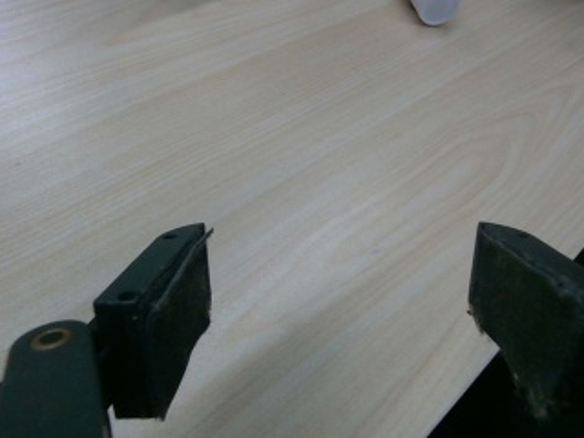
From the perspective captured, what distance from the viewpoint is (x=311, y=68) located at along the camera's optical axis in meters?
0.227

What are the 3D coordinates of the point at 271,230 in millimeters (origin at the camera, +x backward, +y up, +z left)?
(-166, -5, 9)

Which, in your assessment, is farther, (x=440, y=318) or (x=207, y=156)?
(x=207, y=156)

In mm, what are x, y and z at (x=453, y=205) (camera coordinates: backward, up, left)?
(-181, 6, -75)

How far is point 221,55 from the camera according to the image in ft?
0.745

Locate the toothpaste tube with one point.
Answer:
[433,8]

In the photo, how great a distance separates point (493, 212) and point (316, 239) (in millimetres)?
86

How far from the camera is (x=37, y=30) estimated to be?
0.225m

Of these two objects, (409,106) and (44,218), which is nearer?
(44,218)

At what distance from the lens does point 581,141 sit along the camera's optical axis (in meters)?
0.214

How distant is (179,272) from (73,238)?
0.323 feet

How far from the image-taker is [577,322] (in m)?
0.063

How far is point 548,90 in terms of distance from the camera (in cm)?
23.7

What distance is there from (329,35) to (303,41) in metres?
0.018

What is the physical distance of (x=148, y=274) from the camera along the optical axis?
75 mm

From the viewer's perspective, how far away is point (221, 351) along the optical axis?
5.41 inches

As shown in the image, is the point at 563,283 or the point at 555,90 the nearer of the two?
the point at 563,283

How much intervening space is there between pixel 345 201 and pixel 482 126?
0.323 ft
